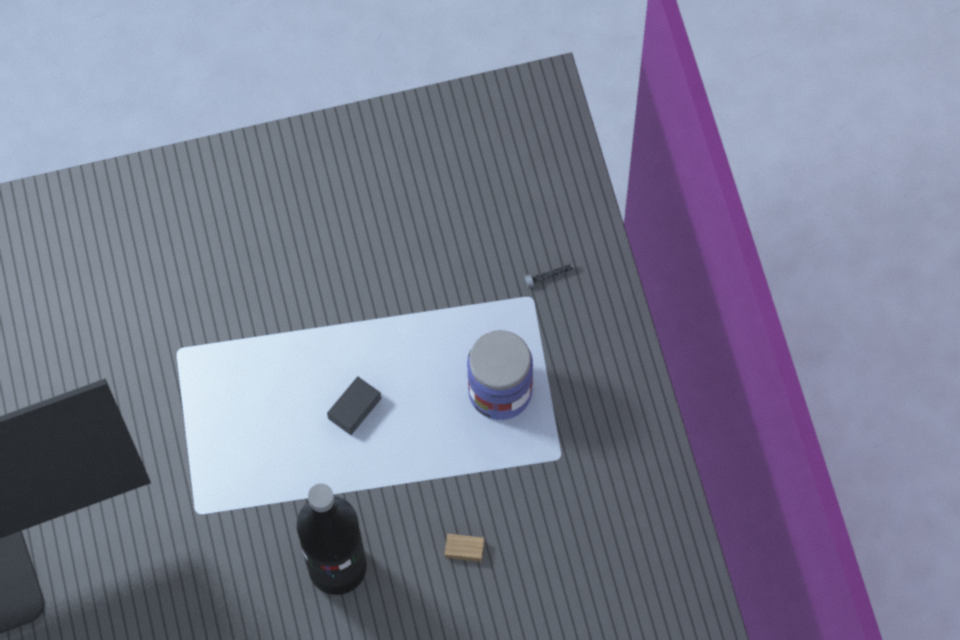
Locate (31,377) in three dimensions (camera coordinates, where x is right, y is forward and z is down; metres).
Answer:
(-0.598, 3.238, 0.077)

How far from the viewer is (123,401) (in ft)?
10.577

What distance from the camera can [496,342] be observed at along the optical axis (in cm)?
311.6

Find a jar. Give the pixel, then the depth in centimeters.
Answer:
[500, 375], 310.0 centimeters

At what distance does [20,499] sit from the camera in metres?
2.942

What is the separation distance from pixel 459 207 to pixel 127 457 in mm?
635

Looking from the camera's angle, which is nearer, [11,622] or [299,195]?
[11,622]

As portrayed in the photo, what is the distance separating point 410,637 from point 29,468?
552 mm

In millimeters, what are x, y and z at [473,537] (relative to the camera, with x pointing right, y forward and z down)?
(-8, 3132, 281)

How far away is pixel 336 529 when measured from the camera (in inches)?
115.09

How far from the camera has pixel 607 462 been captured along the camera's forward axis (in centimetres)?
318.4

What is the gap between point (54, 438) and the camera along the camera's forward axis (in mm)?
2811

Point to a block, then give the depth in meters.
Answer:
[464,547], 3.128 meters

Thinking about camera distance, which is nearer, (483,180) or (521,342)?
(521,342)

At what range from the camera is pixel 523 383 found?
3.115 metres

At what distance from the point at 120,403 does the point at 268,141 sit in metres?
0.427

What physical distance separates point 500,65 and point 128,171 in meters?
1.232

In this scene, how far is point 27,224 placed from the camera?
3322 millimetres
